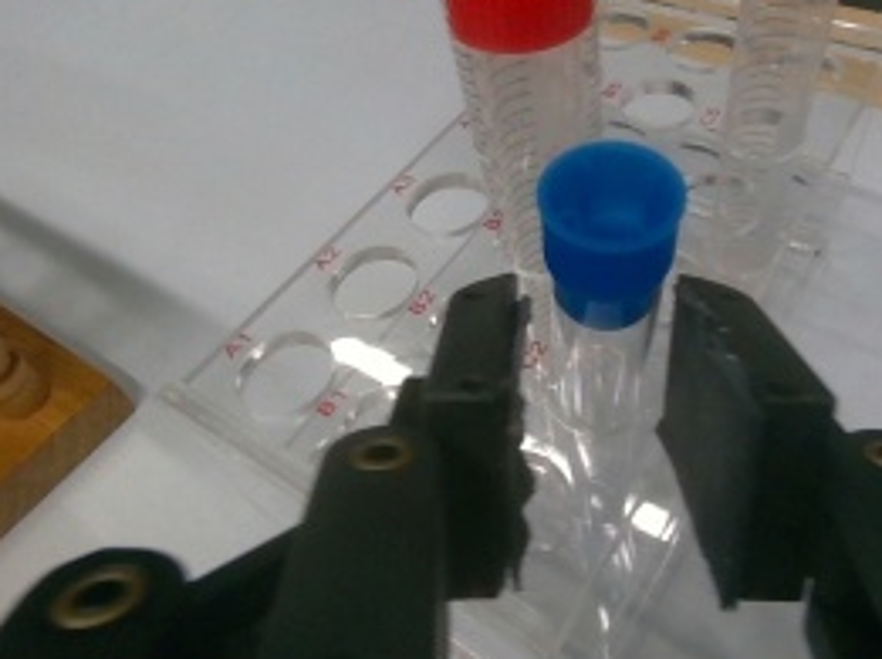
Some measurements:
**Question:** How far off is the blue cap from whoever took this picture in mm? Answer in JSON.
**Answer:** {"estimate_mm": 69}

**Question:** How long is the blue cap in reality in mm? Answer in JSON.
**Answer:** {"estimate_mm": 18}

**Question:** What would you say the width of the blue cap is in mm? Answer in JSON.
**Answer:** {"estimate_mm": 12}

